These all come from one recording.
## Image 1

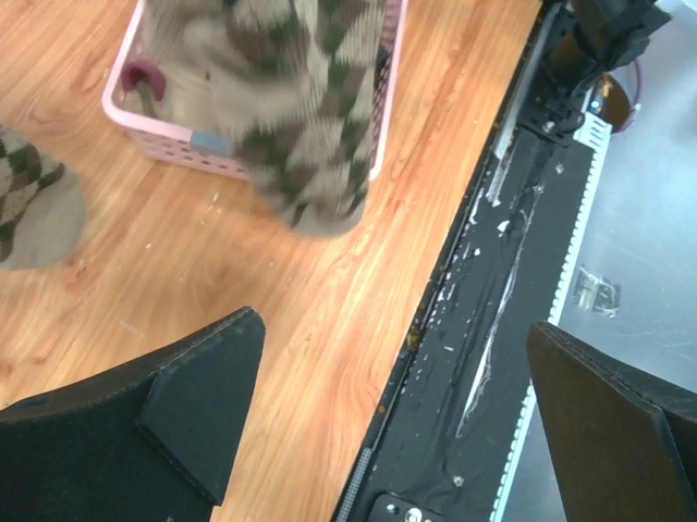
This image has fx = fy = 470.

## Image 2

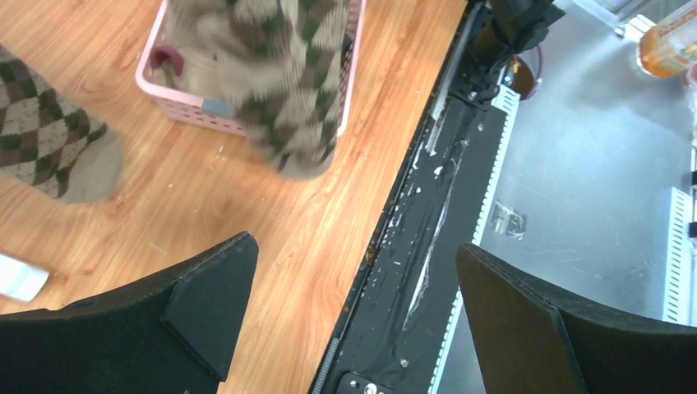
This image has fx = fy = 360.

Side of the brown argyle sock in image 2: left.
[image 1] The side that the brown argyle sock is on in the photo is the left.
